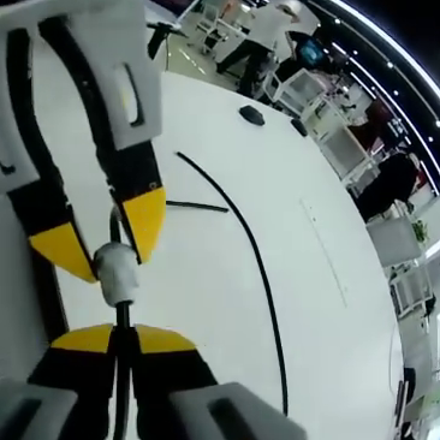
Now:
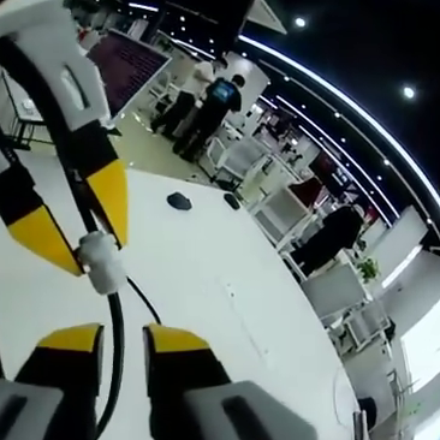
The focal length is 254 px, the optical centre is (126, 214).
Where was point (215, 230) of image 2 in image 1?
[288, 150]
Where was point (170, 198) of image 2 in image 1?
[242, 111]
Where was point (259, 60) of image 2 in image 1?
[307, 0]
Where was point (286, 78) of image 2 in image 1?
[337, 21]
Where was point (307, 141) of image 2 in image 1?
[358, 89]
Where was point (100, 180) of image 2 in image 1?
moved
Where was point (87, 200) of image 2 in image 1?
moved
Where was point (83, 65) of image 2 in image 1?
moved
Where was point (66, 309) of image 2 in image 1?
hidden
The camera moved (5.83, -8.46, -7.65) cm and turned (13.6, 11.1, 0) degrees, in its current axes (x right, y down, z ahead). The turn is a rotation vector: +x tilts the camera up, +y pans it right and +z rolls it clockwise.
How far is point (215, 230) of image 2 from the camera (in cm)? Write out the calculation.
In image 1: (288, 150)
Lens distortion: too large to triangulate
Depth by eye ≈ 87.3 cm
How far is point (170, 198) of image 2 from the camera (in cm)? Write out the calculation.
In image 1: (242, 111)
Lens distortion: too large to triangulate
Depth by eye ≈ 83.9 cm
